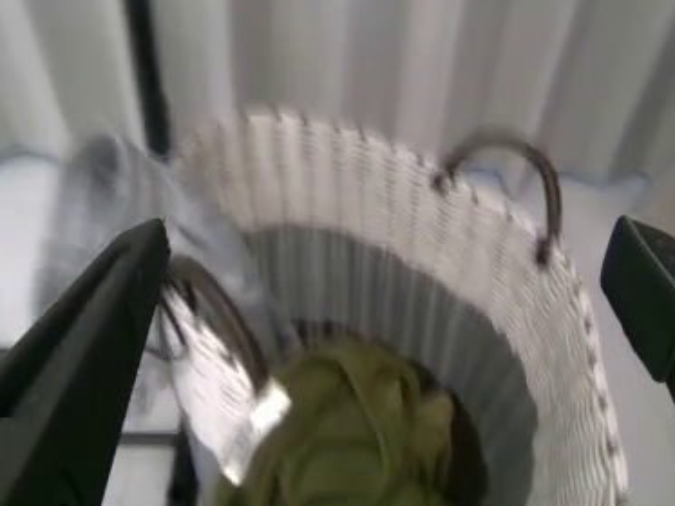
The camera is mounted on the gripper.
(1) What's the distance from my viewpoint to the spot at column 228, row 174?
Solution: Roughly 67.4 centimeters from the viewpoint.
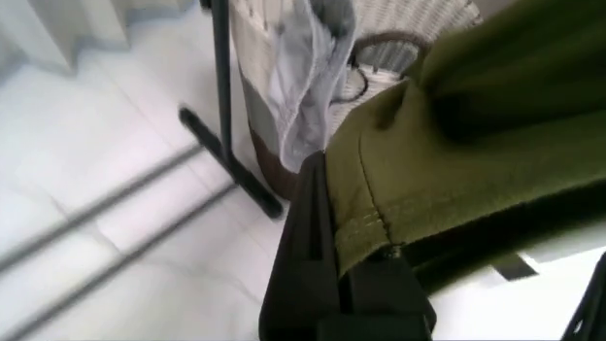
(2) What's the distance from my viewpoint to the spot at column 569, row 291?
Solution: Roughly 83.2 centimeters from the viewpoint.
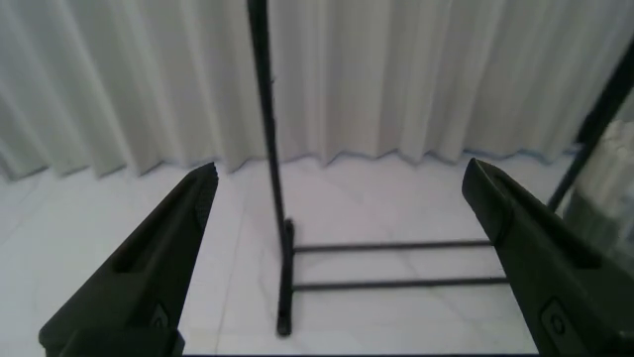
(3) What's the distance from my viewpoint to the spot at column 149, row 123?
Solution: Roughly 136.1 centimeters from the viewpoint.
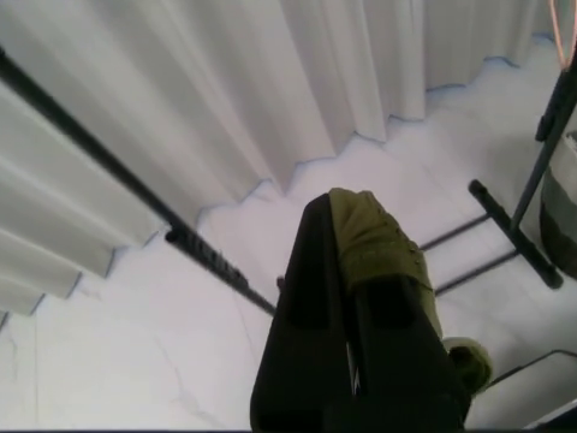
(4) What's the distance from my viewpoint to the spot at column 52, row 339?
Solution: Roughly 149.9 centimeters from the viewpoint.
